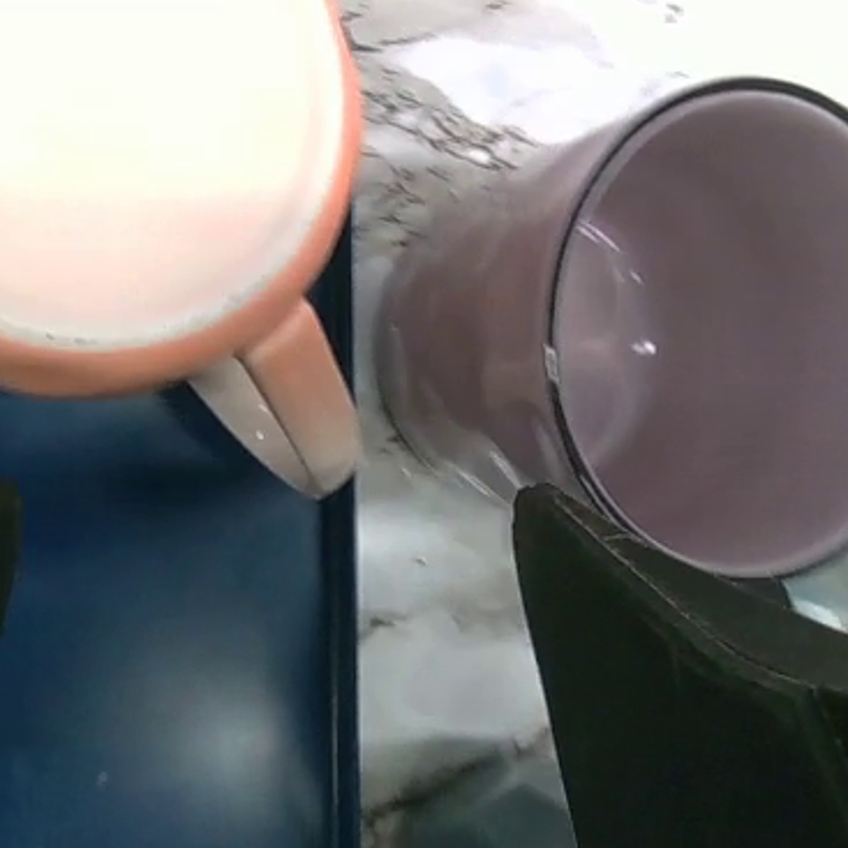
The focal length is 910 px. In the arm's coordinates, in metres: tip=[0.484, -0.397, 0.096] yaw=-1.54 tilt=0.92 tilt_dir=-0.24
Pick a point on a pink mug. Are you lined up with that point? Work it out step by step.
Pink mug: at (61, 107)
Spot straight below the gripper: (180, 473)
Error right in the picture ~ -0.033 m
Error up in the picture ~ 0.057 m
Picture right, in the arm's axes = (cos(yaw), sin(yaw)) = (cos(-1.54), sin(-1.54)) = (0.031, -1.000)
Picture up, in the arm's axes = (-sin(yaw), cos(yaw)) = (1.000, 0.031)
Move = error right * picture right + error up * picture up = -0.033 * (0.031, -1.000) + 0.057 * (1.000, 0.031) = (0.056, 0.035) m
New position = tip + move = (0.484, -0.397) + (0.056, 0.035) = (0.540, -0.362) m
Distance to move = sqrt(0.056**2 + 0.035**2) = 0.066 m
Lined up (within 0.02 m)? 0.066 >= 0.02, so no
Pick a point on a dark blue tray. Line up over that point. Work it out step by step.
Dark blue tray: at (165, 770)
Spot straight below the gripper: (180, 473)
Error right in the picture ~ -0.004 m
Error up in the picture ~ -0.072 m
Picture right, in the arm's axes = (cos(yaw), sin(yaw)) = (cos(-1.54), sin(-1.54)) = (0.031, -1.000)
Picture up, in the arm's axes = (-sin(yaw), cos(yaw)) = (1.000, 0.031)
Move = error right * picture right + error up * picture up = -0.004 * (0.031, -1.000) + (-0.072) * (1.000, 0.031) = (-0.072, 0.002) m
New position = tip + move = (0.484, -0.397) + (-0.072, 0.002) = (0.412, -0.395) m
Distance to move = sqrt((-0.072)**2 + 0.002**2) = 0.072 m
Lined up to begin with (within 0.02 m)? 0.072 >= 0.02, so no
